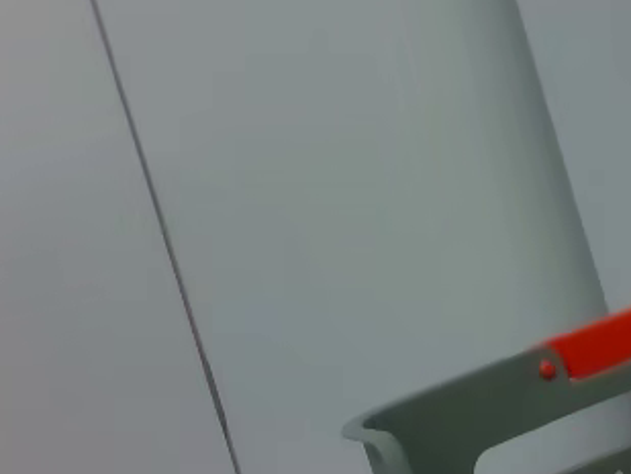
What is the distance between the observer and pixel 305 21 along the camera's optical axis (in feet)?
3.093

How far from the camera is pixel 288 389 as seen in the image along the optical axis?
91.6cm

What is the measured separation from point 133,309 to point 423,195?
0.243 meters

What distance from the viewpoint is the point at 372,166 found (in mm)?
952

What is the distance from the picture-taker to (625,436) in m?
0.998

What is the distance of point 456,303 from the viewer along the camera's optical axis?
0.967 meters

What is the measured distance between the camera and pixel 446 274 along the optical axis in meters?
0.966

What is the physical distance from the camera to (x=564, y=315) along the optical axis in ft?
3.271

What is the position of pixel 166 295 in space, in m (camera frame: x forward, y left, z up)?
(0.891, 0.106, -0.041)

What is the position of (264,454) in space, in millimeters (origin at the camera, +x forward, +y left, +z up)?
(906, 37, -158)

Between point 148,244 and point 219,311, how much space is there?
0.233ft

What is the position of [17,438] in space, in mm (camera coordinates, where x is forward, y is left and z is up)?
(851, 199, -135)

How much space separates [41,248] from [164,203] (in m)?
0.091

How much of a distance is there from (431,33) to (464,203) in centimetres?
13.8

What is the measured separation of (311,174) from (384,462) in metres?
0.458

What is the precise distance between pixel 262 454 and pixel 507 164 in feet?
0.991

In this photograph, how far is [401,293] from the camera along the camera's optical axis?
0.952m

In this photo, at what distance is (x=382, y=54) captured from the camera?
962 millimetres
